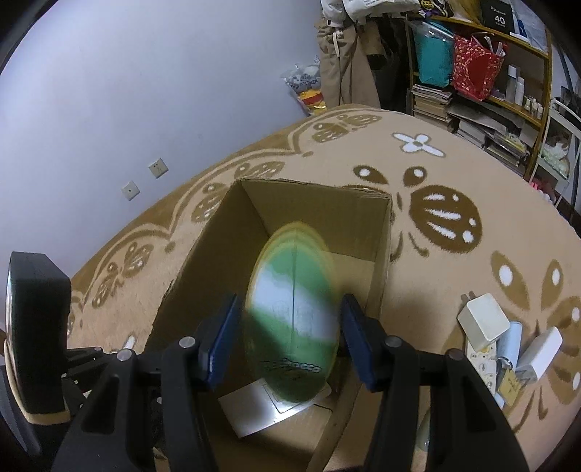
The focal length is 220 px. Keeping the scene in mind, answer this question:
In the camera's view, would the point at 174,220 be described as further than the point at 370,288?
Yes

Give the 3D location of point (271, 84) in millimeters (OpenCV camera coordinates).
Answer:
(-98, -846, 994)

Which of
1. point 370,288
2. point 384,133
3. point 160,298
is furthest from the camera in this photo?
point 384,133

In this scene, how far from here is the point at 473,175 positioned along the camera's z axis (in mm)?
268

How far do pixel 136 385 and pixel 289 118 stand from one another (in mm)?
1364

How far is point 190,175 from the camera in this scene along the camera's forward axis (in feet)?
3.668

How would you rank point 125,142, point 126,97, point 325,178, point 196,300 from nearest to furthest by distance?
point 196,300, point 325,178, point 126,97, point 125,142

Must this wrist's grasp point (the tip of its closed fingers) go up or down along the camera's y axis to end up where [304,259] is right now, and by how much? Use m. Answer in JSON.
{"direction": "up", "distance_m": 0.027}

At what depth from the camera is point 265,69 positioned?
3.040 ft

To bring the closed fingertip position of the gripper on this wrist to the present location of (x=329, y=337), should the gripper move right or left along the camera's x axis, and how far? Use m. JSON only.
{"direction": "right", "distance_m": 0.018}

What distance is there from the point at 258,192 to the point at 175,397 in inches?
7.35

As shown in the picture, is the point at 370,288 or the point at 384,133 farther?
the point at 384,133

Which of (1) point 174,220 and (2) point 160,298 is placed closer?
(2) point 160,298

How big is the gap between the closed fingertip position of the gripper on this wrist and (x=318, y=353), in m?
0.038

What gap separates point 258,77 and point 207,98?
0.954 ft

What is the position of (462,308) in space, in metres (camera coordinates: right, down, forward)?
(0.184, 0.072, 0.178)

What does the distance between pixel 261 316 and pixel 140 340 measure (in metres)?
0.262

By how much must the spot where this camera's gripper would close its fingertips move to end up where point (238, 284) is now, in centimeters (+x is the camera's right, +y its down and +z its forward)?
(-5.6, 1.0, 10.3)

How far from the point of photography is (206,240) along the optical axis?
0.177 m

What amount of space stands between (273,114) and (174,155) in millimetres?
586

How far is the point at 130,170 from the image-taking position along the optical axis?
2.985 ft

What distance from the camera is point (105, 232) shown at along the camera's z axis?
38.92 inches

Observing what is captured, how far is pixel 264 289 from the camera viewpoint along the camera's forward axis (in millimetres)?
111

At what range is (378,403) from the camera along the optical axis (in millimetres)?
158

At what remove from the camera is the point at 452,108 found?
678mm

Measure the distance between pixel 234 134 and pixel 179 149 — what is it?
1.018ft

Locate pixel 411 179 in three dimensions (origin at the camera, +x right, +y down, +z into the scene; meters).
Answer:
(0.182, -0.091, 0.288)
